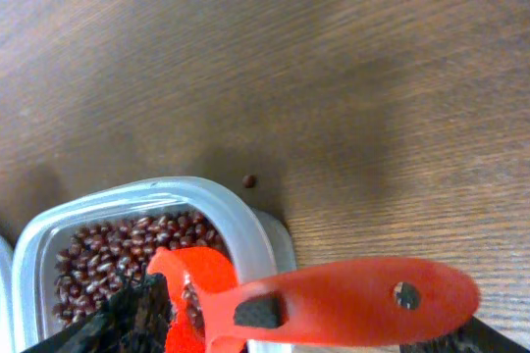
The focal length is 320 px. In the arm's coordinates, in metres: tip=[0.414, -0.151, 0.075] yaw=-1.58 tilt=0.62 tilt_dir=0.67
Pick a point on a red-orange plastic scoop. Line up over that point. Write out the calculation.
Red-orange plastic scoop: at (321, 305)
Where the gripper would land: (286, 292)
Offset right in the picture ≈ 0.016 m
Offset up in the picture ≈ 0.004 m
Picture right, in the arm's axes = (cos(yaw), sin(yaw)) = (cos(-1.58), sin(-1.58)) = (-0.009, -1.000)
Picture up, in the arm's axes = (-sin(yaw), cos(yaw)) = (1.000, -0.009)
Move = offset right * picture right + offset up * picture up = 0.016 * (-0.009, -1.000) + 0.004 * (1.000, -0.009) = (0.004, -0.016) m
Goal = tip + move = (0.414, -0.151) + (0.004, -0.016) = (0.418, -0.167) m
Length of the move = sqrt(0.004^2 + (-0.016)^2) = 0.016 m
Lined up before moving (within 0.02 m)? 0.016 < 0.02, so yes
